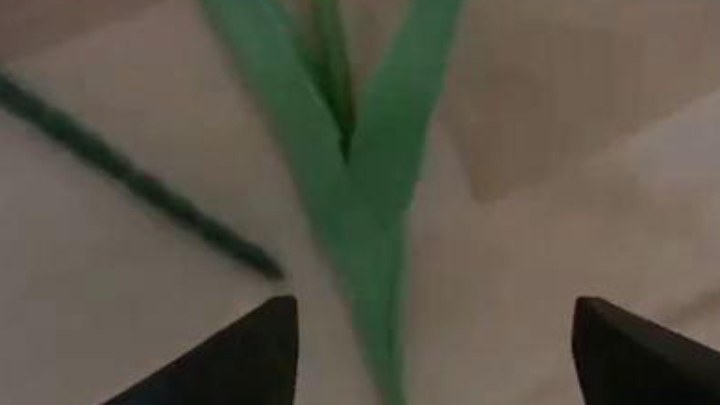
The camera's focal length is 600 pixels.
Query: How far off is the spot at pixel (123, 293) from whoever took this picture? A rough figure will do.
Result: Close to 0.12 metres.
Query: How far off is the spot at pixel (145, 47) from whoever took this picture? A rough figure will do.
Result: Close to 0.12 metres.
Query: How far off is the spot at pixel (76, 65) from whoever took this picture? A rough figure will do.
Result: Close to 0.11 metres.
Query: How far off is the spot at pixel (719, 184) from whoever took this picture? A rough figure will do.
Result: Close to 0.15 metres.
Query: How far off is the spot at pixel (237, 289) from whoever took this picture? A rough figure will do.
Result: Close to 0.12 metres.
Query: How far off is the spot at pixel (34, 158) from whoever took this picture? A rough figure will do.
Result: Close to 0.11 metres.
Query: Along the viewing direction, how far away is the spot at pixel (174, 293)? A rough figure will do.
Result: It's roughly 0.12 metres from the lens.
